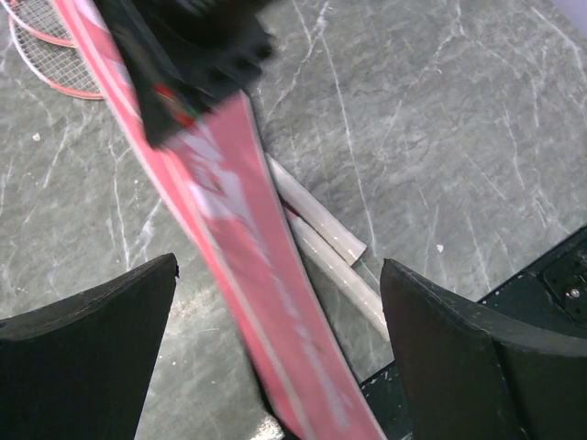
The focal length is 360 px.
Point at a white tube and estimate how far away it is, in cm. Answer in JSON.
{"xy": [331, 229], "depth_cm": 40.0}
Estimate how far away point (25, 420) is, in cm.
6.9
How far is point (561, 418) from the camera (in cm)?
5.4
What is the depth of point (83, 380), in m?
0.08
